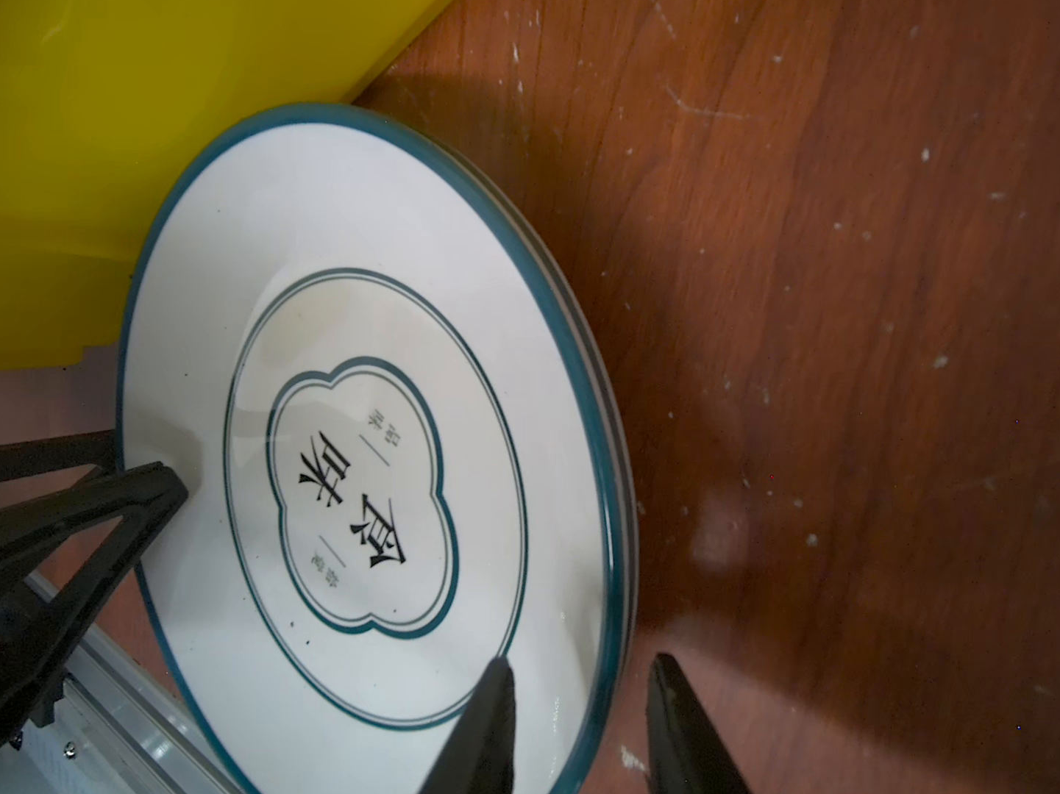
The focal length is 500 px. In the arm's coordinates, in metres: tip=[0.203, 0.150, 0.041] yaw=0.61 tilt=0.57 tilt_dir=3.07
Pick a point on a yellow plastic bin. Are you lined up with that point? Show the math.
Yellow plastic bin: at (76, 79)
Going straight down, the gripper lands at: (599, 650)
Gap right in the image: about -0.111 m
Gap up in the image: about 0.115 m
Image right, in the arm's axes = (cos(yaw), sin(yaw)) = (cos(0.61), sin(0.61)) = (0.820, 0.573)
Image up, in the arm's axes = (-sin(yaw), cos(yaw)) = (-0.573, 0.820)
Move = gap right * image right + gap up * image up = -0.111 * (0.820, 0.573) + 0.115 * (-0.573, 0.820) = (-0.157, 0.031) m
Goal = tip + move = (0.203, 0.150) + (-0.157, 0.031) = (0.046, 0.181) m
Distance to move = sqrt((-0.157)^2 + 0.031^2) = 0.160 m
Lined up (within 0.02 m)? 0.160 >= 0.02, so no
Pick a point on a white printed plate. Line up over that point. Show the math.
White printed plate: at (366, 383)
Going straight down, the gripper lands at: (599, 650)
Gap right in the image: about -0.080 m
Gap up in the image: about 0.049 m
Image right, in the arm's axes = (cos(yaw), sin(yaw)) = (cos(0.61), sin(0.61)) = (0.820, 0.573)
Image up, in the arm's axes = (-sin(yaw), cos(yaw)) = (-0.573, 0.820)
Move = gap right * image right + gap up * image up = -0.080 * (0.820, 0.573) + 0.049 * (-0.573, 0.820) = (-0.094, -0.006) m
Goal = tip + move = (0.203, 0.150) + (-0.094, -0.006) = (0.109, 0.144) m
Distance to move = sqrt((-0.094)^2 + (-0.006)^2) = 0.094 m
Lined up before the move (within 0.02 m)? 0.094 >= 0.02, so no
